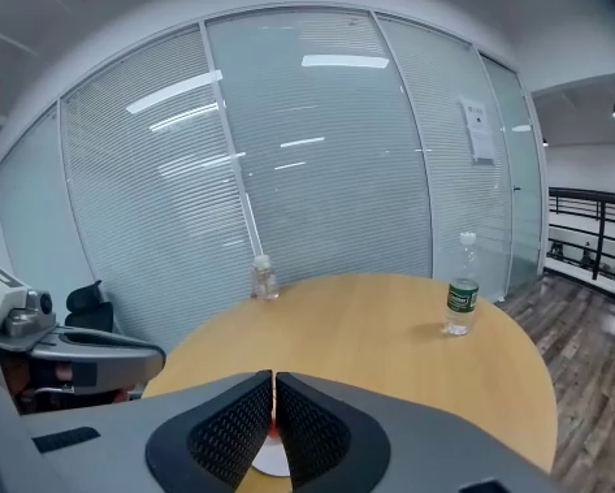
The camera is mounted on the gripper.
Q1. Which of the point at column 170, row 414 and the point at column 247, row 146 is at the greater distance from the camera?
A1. point at column 247, row 146

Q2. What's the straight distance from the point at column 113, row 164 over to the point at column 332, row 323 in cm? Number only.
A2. 129.7

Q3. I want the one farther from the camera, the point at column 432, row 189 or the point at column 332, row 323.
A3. point at column 432, row 189

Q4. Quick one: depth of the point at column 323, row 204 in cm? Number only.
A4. 100.5

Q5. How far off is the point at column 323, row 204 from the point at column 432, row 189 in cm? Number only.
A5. 72.1

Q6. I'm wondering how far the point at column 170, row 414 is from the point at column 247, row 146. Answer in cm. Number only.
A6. 103.5

